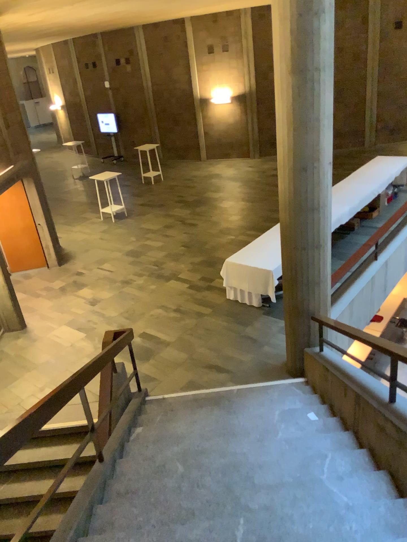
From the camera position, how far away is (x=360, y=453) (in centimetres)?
325

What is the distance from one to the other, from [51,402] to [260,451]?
1.73m

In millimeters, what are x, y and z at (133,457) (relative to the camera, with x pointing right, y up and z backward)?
(-560, -1563, -3635)

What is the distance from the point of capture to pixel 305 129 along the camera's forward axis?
417cm

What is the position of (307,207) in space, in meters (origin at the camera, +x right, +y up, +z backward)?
(1.05, 0.58, -4.49)

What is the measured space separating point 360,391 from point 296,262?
1730 mm

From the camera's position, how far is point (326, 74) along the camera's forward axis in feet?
13.1

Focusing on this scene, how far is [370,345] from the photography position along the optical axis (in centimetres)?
316

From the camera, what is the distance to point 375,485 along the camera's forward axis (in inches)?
109

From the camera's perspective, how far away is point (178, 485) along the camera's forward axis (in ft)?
10.2

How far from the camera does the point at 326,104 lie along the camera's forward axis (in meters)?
4.11

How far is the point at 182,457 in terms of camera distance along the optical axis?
139 inches

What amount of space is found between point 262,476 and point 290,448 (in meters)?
0.48

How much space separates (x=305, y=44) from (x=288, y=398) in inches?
134

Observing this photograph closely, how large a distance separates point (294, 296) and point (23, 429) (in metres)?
3.41

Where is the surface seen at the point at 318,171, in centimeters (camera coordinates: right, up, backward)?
(112, 91, -436)

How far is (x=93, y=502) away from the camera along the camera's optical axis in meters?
3.02

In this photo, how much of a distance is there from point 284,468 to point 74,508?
1.41 metres
